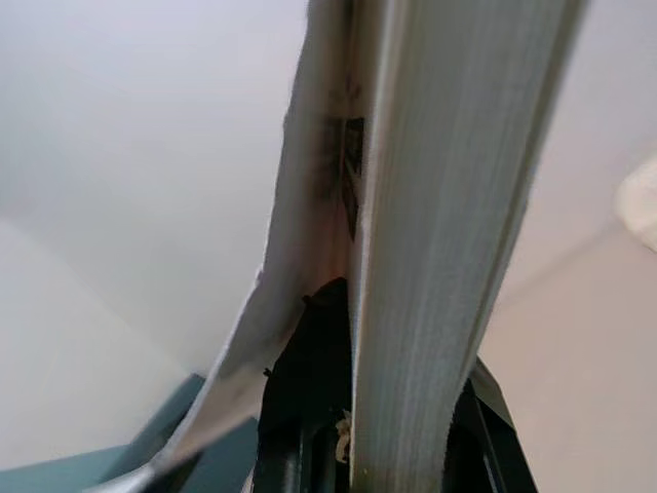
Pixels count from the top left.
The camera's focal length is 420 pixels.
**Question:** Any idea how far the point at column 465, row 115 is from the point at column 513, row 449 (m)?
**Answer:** I'd say 0.052 m.

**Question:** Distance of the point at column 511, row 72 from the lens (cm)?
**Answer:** Around 5.0 cm.

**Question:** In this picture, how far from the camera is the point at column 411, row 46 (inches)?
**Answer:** That's 2.0 in.

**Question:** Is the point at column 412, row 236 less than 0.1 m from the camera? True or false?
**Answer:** True

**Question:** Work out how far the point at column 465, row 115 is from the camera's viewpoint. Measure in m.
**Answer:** Close to 0.051 m.

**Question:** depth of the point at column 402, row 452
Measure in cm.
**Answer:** I'd say 6.1 cm.

